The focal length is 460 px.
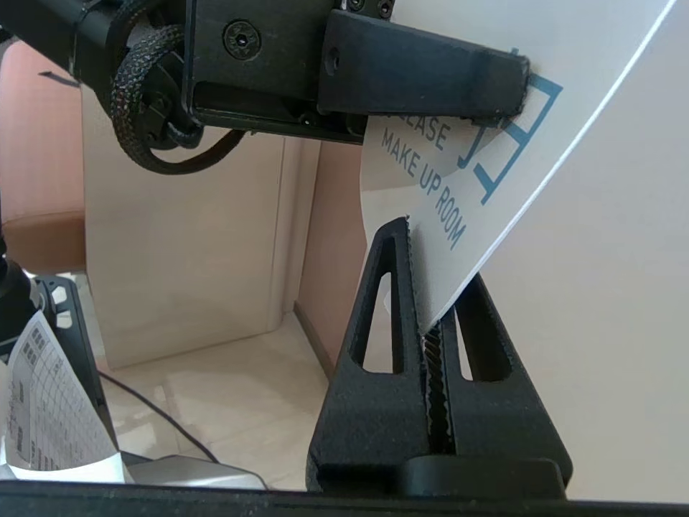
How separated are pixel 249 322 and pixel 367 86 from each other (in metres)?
1.11

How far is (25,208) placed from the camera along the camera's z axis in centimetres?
86.5

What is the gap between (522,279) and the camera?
545mm

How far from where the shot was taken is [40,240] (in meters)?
0.87

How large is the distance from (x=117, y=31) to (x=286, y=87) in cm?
11.3

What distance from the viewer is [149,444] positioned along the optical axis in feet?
3.26

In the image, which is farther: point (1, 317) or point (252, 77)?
point (1, 317)

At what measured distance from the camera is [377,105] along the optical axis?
5.62 inches

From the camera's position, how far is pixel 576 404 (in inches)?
19.92

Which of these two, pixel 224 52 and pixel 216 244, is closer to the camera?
pixel 224 52

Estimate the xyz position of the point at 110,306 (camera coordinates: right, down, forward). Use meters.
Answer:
(-0.491, 0.102, 1.002)

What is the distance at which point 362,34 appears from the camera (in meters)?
0.14

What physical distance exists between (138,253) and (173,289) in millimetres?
122

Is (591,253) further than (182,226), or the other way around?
(182,226)

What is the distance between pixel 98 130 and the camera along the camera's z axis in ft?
2.60

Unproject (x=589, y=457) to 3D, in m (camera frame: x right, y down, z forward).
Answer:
(0.275, 0.224, 0.503)

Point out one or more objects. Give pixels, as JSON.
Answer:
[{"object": "sign", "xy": [484, 143]}]

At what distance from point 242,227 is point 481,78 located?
0.94 m
